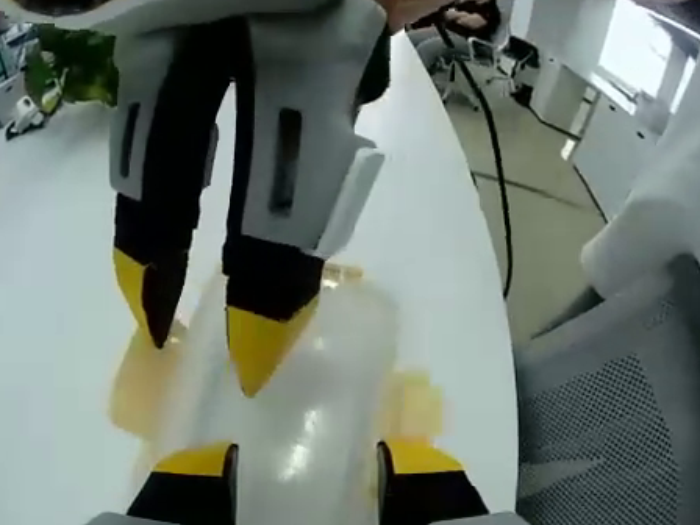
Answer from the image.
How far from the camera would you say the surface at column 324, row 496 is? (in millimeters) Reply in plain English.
The z-distance from the camera to the surface at column 324, row 496 is 168 millimeters.
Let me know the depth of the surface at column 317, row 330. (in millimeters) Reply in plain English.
The estimated depth of the surface at column 317, row 330 from the camera is 243 millimeters.
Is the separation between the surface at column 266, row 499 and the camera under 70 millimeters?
no
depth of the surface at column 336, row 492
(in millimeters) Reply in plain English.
The surface at column 336, row 492 has a depth from the camera of 170 millimeters.
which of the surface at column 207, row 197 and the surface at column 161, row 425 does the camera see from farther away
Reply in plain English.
Between the surface at column 161, row 425 and the surface at column 207, row 197, the one that lies farther from the camera is the surface at column 207, row 197.
